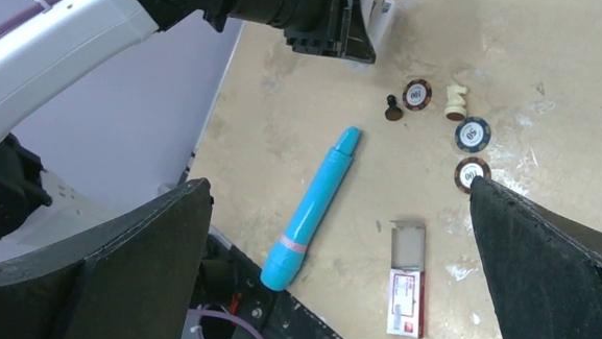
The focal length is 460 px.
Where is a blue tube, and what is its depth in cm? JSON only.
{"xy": [285, 259], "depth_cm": 58.0}
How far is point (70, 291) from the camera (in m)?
0.073
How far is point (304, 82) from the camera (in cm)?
69.0
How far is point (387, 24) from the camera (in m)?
0.554
